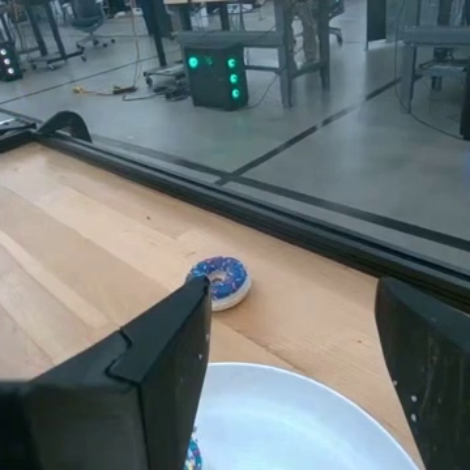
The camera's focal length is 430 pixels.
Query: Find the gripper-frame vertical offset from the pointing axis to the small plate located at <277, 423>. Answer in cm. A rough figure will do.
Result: Down by 10 centimeters.
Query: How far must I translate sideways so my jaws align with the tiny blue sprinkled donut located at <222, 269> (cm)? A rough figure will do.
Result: Left by 3 centimeters.
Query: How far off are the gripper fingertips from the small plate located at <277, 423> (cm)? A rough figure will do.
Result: 12 centimeters.
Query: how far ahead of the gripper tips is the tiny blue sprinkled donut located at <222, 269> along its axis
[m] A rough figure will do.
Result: 0.19 meters.
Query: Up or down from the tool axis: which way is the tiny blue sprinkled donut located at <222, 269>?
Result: Down.
